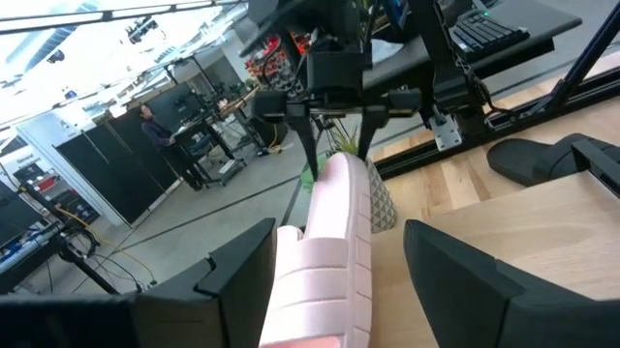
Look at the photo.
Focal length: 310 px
Q: Need depth of the spot at column 186, row 251 from the camera. Answer in a sentence.
A: The spot at column 186, row 251 appears at a camera distance of 3.17 m.
Q: how far apart the spot at column 27, row 115 and the spot at column 493, row 216
Answer in a sentence.
A: The 3D distance between the spot at column 27, row 115 and the spot at column 493, row 216 comes to 5.37 m.
Q: Is the spot at column 480, row 36 or the spot at column 203, row 48 the nearer one? Answer in a sentence.
A: Between the spot at column 480, row 36 and the spot at column 203, row 48, the one closer to the camera is the spot at column 480, row 36.
Q: i need the depth for the spot at column 27, row 115
Answer in a sentence.
A: Measured from the camera, the spot at column 27, row 115 is 3.98 m away.
